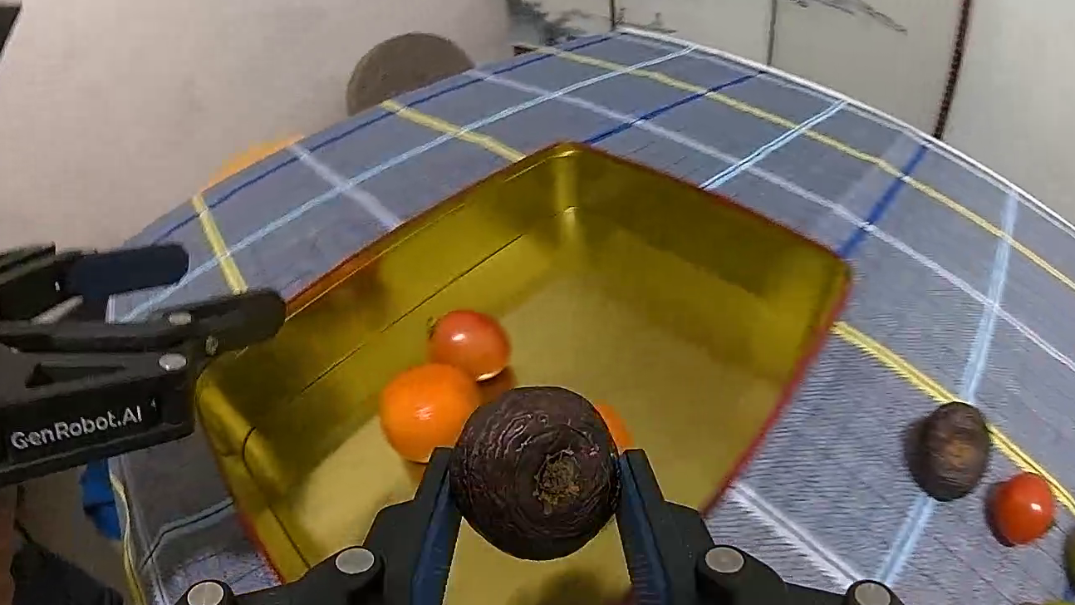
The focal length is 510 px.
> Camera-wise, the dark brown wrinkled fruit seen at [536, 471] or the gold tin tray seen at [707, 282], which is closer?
Looks like the dark brown wrinkled fruit.
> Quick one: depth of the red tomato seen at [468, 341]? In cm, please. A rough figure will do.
Roughly 21 centimetres from the viewpoint.
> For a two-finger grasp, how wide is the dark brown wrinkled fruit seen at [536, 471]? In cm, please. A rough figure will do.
Close to 4 centimetres.
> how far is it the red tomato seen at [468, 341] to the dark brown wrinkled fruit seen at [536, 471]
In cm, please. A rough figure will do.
Somewhere around 11 centimetres.
